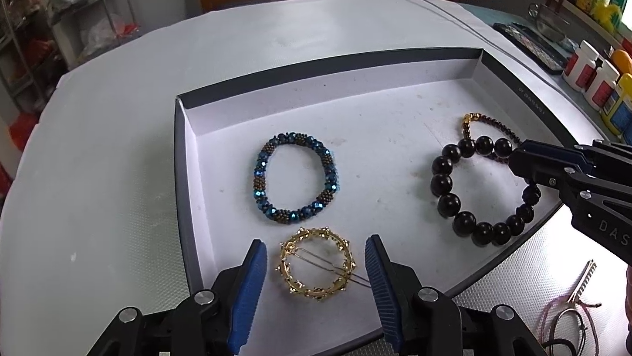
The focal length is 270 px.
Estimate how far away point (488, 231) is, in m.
0.136
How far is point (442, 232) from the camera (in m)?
0.148
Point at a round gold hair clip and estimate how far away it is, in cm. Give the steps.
Pixel: (344, 273)
Endpoints: (286, 282), (350, 249)
Apparent size = √((350 - 286)² + (282 - 249)²) = 72 px
Physical size ≈ 3.7 cm
Distance from the camera = focal length · physical size / apparent size = 270 · 3.7 / 72 = 13.9 cm
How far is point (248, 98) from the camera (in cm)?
18.1
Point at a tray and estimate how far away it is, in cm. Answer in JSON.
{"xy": [386, 112], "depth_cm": 20.6}
